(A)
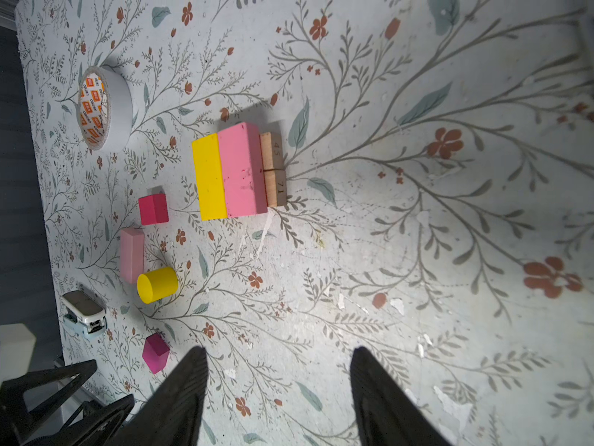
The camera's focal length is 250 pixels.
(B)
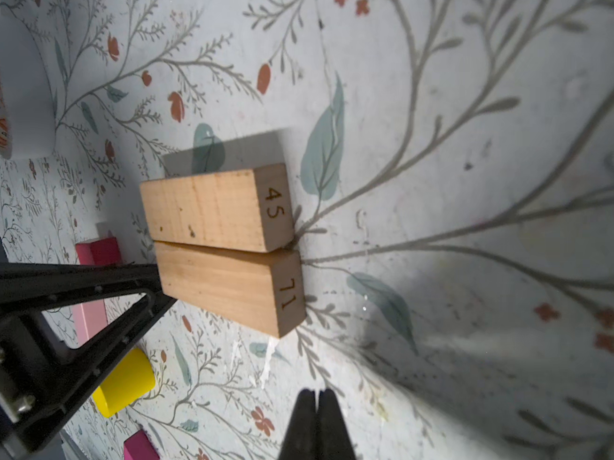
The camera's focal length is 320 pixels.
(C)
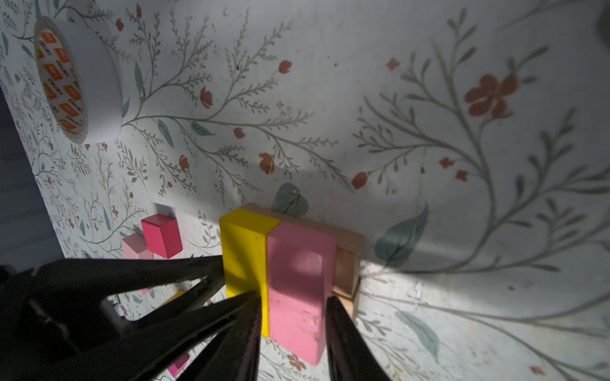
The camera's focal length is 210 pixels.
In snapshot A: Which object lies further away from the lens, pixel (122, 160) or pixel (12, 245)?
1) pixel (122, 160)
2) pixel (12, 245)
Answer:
2
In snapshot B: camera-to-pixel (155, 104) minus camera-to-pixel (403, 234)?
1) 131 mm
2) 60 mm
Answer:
2
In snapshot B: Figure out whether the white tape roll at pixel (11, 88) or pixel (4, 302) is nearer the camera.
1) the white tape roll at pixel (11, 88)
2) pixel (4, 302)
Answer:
2
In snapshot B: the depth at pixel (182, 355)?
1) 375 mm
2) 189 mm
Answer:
2
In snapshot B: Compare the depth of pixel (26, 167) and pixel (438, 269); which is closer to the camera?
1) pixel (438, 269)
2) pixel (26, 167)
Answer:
1
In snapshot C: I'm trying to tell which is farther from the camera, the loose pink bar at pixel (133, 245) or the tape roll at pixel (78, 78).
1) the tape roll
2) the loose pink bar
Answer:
2
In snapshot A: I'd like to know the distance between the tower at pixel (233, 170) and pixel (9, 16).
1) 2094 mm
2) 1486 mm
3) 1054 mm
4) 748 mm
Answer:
4
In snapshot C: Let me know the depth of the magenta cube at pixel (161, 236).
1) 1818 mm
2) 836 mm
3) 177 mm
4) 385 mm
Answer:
3
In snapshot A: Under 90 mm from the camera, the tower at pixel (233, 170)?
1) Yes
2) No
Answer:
2
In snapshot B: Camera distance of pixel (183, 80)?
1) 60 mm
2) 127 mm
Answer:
2
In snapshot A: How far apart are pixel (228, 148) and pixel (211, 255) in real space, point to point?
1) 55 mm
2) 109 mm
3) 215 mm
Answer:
2
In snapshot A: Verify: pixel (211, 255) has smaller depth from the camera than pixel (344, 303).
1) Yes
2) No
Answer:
2
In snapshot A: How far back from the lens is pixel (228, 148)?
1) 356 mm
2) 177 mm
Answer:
2
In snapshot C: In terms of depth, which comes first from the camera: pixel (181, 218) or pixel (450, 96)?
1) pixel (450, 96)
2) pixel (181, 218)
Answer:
1
